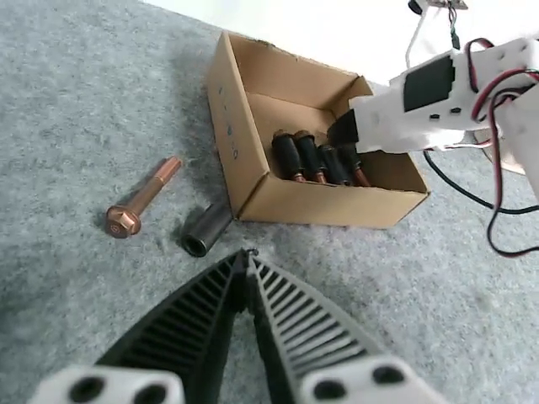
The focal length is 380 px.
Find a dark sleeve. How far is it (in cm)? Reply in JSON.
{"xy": [206, 231], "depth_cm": 23.0}
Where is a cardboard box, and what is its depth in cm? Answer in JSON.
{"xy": [337, 206], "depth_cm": 27.8}
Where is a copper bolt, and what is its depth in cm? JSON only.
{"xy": [143, 198], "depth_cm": 23.1}
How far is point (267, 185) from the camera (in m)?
0.233
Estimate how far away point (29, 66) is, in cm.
26.8
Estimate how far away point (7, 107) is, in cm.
23.9
